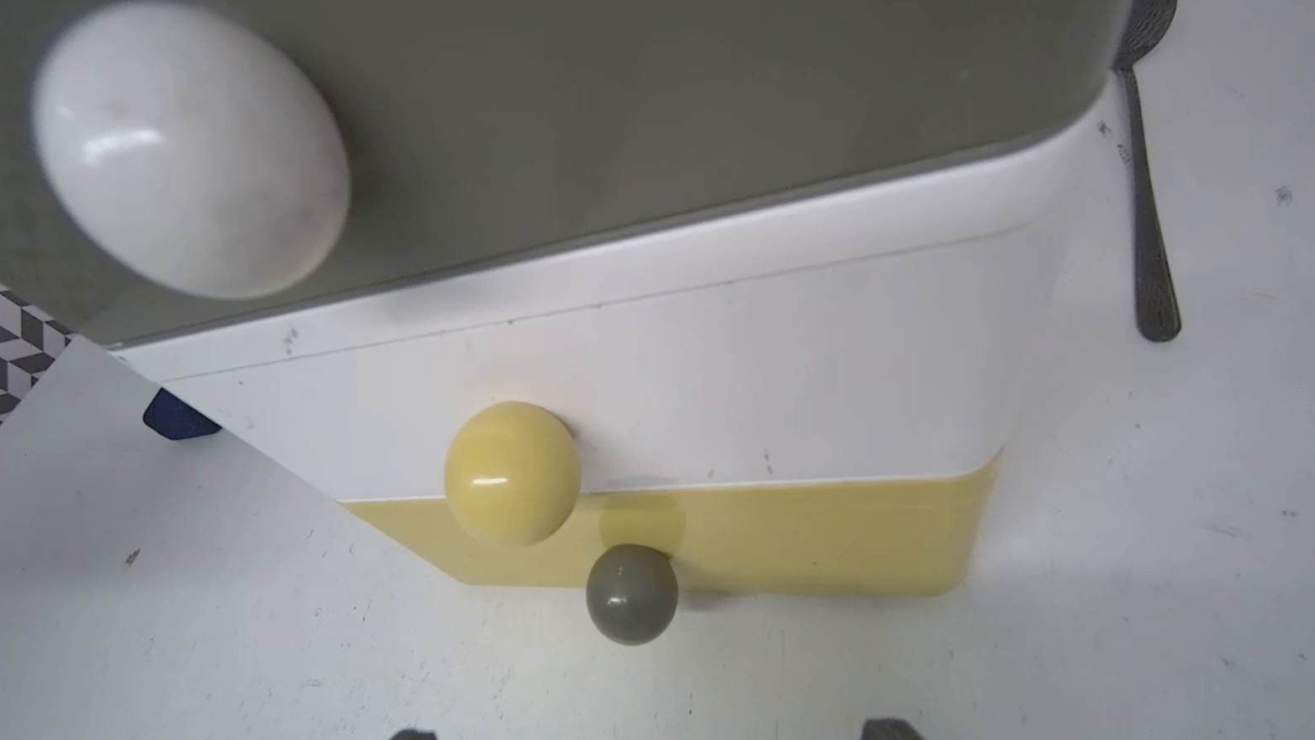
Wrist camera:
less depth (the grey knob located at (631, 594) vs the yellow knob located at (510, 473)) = yellow knob
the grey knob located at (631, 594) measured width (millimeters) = 27
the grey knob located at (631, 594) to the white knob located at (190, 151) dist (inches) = 5
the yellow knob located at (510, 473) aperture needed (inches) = 1
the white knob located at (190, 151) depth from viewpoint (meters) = 0.06
